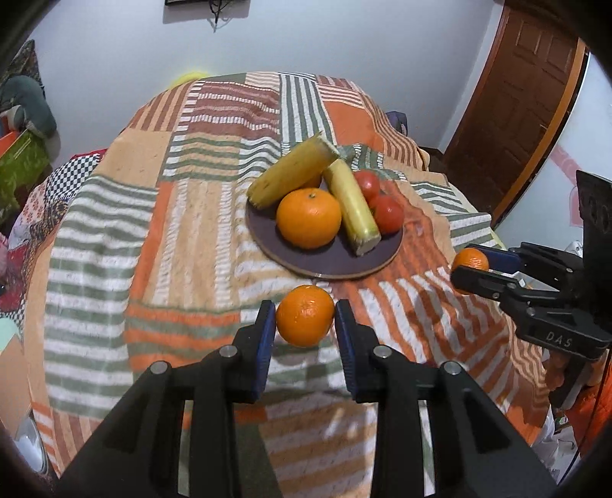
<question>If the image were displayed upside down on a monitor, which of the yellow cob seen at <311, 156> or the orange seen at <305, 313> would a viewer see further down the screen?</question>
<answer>the yellow cob</answer>
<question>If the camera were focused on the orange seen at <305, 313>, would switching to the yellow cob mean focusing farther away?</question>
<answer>yes</answer>
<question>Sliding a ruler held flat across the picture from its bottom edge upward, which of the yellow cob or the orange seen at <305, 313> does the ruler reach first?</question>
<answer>the orange</answer>
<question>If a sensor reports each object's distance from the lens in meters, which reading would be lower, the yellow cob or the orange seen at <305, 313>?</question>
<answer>the orange</answer>
